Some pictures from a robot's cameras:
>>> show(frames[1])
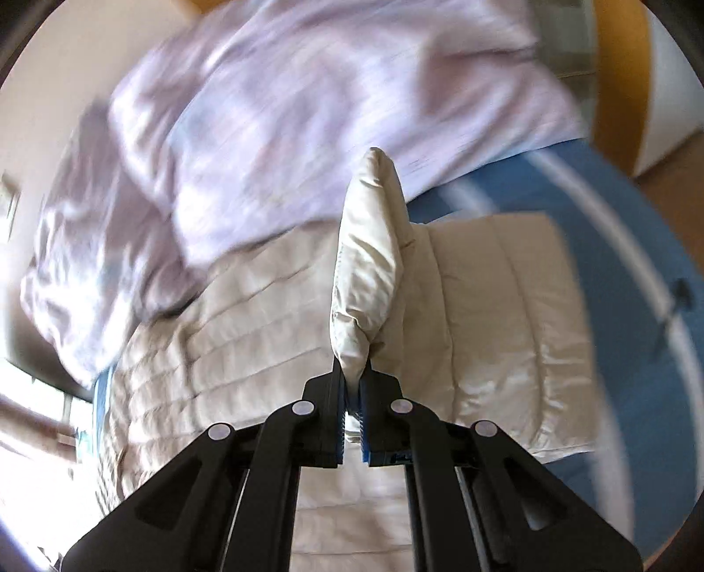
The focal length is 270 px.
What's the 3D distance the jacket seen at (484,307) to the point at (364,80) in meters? About 0.209 m, straight-line.
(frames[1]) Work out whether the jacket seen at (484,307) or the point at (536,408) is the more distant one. I'd go with the jacket seen at (484,307).
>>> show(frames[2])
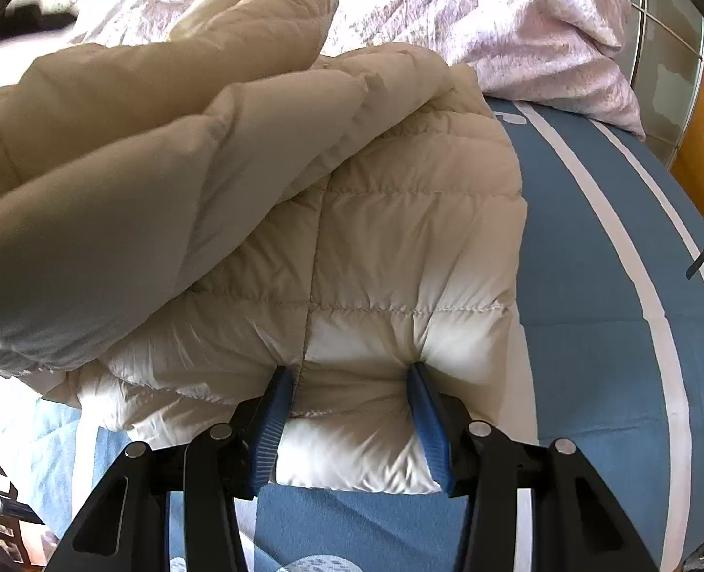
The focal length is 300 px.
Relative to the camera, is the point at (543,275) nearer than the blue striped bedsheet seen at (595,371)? nope
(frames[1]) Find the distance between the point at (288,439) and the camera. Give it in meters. 0.064 m, roughly.
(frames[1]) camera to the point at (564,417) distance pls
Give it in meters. Roughly 0.132 m from the viewpoint.
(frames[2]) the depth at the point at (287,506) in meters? Roughly 0.107 m.
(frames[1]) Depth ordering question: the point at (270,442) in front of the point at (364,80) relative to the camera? yep
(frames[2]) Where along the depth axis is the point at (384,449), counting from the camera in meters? It's 0.096 m away.
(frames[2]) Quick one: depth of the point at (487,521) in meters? Roughly 0.041 m.
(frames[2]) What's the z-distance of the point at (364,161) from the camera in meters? Roughly 0.103 m from the viewpoint.
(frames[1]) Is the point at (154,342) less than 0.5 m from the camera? yep
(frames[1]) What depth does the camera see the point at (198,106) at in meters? It's roughly 0.186 m from the lens.
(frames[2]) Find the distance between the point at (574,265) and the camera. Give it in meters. The camera is 0.164 m from the point at (574,265).
